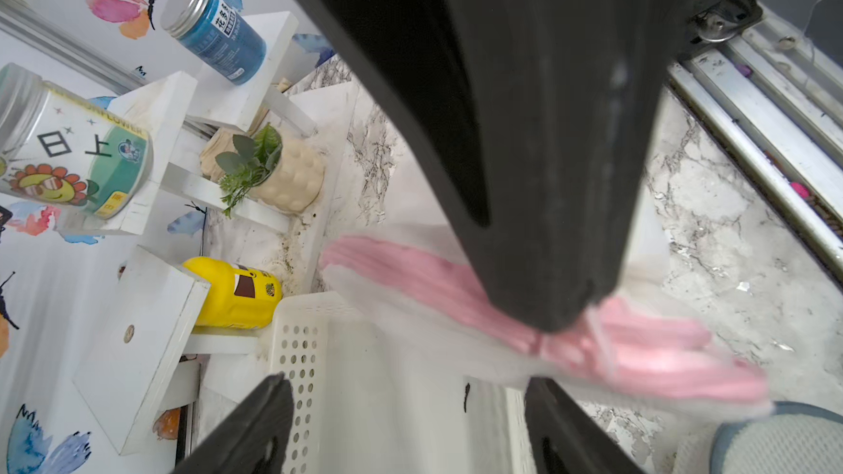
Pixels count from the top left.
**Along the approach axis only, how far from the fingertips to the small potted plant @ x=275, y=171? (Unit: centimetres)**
33.1 cm more.

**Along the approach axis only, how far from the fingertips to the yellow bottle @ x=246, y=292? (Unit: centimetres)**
24.6 cm more.

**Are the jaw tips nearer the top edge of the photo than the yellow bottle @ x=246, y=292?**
No.

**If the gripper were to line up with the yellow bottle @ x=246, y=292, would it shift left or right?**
That's left.

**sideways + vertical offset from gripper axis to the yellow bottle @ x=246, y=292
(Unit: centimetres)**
Aligning the claw with the yellow bottle @ x=246, y=292 in the end effector's frame takes 19.5 cm to the left and 17.5 cm down.

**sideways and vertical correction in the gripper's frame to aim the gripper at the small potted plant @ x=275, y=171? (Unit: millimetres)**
The gripper should go 169 mm to the left and 59 mm down.

